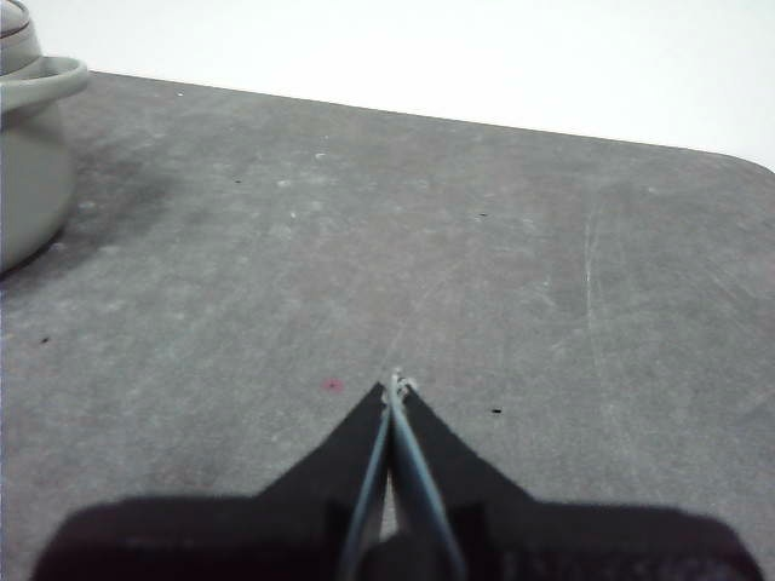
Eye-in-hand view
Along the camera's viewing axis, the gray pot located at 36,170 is thirty-two centimetres out.
